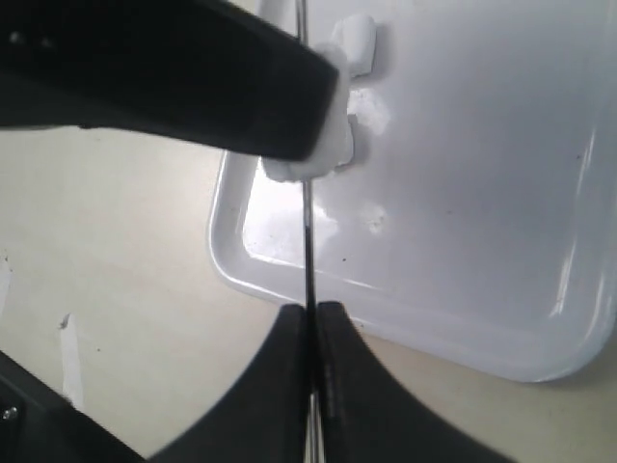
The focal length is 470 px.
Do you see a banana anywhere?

No

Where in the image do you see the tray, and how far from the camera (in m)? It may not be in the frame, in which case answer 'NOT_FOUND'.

(463,193), 0.20 m

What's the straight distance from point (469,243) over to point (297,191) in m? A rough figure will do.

0.09

